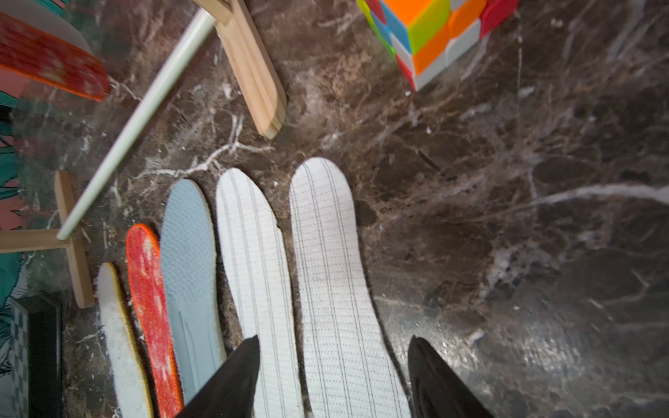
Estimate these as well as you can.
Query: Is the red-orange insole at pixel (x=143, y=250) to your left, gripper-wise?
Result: Yes.
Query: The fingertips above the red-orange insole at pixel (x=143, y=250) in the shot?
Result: No.
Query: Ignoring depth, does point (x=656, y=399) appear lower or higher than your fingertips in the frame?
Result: Lower.
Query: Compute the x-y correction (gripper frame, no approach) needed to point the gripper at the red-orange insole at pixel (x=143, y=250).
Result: Left 22.2 cm / down 6.9 cm.
